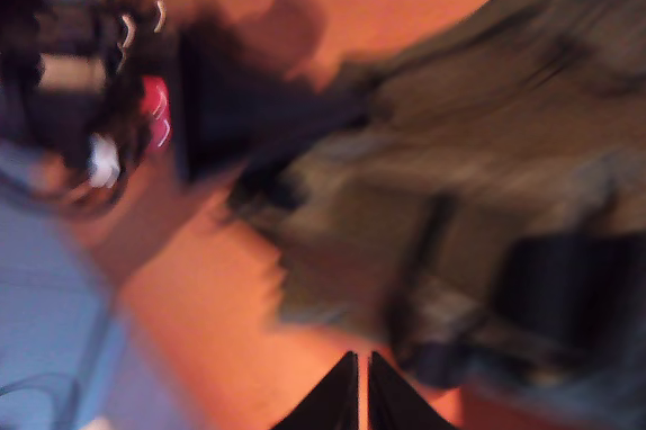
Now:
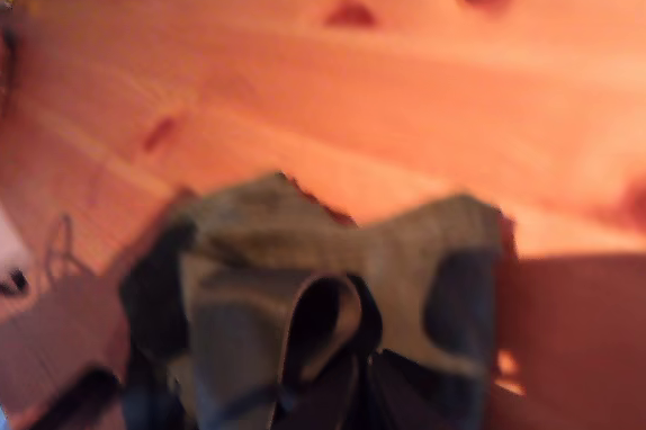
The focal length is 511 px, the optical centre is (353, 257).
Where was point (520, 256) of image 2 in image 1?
out of view
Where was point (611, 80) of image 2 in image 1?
out of view
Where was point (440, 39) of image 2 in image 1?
out of view
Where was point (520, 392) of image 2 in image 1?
out of view
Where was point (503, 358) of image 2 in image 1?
out of view
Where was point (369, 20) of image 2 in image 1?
out of view
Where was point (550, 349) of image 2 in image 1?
out of view
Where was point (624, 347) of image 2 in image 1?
out of view
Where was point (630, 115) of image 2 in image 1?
out of view
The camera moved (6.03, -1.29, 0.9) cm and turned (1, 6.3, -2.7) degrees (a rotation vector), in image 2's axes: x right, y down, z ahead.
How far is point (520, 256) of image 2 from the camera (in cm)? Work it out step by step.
Match in image 1: out of view, so can't triangulate
Depth: about 14.3 cm
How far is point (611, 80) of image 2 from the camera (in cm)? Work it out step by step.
Match in image 1: out of view, so can't triangulate
Depth: about 13.9 cm
